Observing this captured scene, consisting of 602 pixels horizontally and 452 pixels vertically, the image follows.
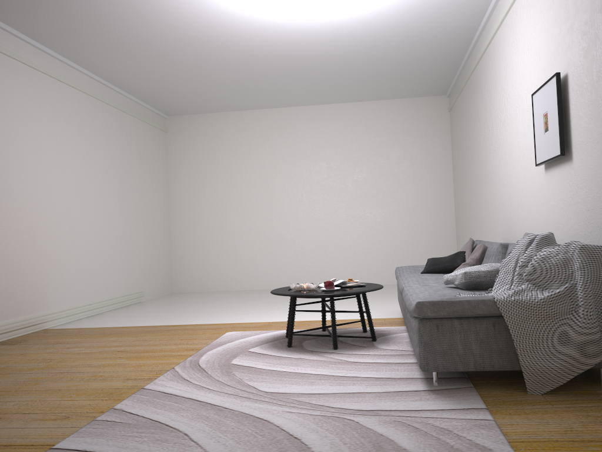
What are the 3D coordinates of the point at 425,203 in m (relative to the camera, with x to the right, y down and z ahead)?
(1.79, -0.40, 9.00)

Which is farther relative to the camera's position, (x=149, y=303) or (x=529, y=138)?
(x=149, y=303)

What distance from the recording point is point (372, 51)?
6656 millimetres

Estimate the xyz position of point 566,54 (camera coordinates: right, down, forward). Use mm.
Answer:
(1669, -1173, 3554)

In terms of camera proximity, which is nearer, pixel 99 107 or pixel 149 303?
pixel 99 107

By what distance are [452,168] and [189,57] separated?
472 cm

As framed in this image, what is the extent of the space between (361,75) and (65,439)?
20.9 ft

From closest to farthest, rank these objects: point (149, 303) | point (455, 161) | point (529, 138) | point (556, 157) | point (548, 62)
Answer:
point (556, 157) < point (548, 62) < point (529, 138) < point (149, 303) < point (455, 161)

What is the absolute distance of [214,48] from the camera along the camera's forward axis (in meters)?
6.29

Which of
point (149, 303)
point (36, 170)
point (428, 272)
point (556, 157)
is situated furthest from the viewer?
point (149, 303)

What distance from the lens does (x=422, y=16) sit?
18.5 feet

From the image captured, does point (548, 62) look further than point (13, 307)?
No

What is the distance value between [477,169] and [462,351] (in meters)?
4.40

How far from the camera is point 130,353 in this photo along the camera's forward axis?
4.24 m

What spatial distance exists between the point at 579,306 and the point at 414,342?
0.93 metres

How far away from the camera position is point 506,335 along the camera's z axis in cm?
280

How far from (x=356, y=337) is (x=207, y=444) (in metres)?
2.17

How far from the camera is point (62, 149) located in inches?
247

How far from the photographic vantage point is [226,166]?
9377 millimetres

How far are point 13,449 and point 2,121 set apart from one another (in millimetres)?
4078

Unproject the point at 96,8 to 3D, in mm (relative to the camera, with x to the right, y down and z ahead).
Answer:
(-2204, -2126, 5083)

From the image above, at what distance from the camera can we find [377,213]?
9.08 m

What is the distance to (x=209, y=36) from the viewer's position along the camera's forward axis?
5918 mm
